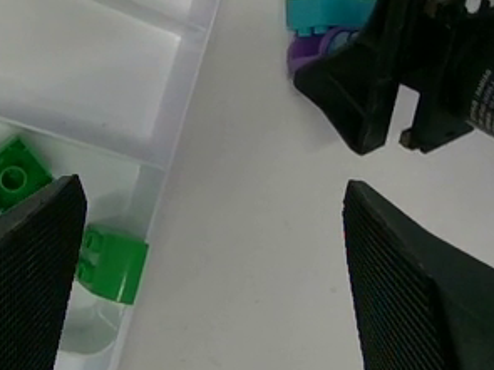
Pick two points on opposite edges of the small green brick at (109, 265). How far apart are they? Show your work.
Actual span ~ 3.3 cm
Endpoints: (102, 297), (118, 232)
Apparent span = sqrt((118 - 102)**2 + (297 - 232)**2) = 67 px
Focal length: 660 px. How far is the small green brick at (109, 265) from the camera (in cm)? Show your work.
Depth = focal length * actual span / apparent span = 660 * 3.3 / 67 = 32.5 cm
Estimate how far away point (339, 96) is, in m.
0.379
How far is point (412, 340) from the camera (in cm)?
9.6
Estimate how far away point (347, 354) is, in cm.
45.9
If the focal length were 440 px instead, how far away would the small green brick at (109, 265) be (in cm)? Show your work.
Depth = focal length * actual span / apparent span = 440 * 3.3 / 67 = 21.7 cm
